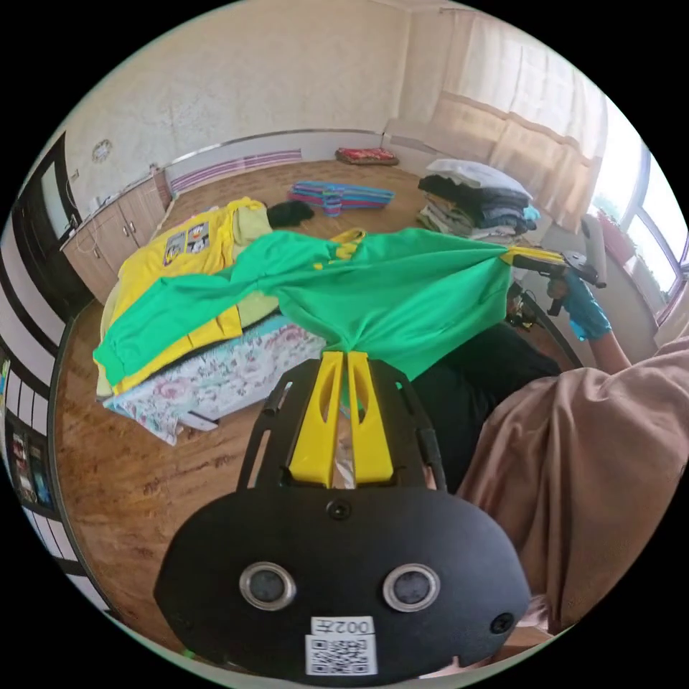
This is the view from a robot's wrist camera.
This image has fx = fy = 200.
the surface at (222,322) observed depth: 0.360 m.
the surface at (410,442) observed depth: 0.069 m.
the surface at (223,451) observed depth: 0.681 m.
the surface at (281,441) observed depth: 0.069 m.
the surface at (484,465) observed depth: 0.161 m.
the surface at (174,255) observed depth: 0.439 m.
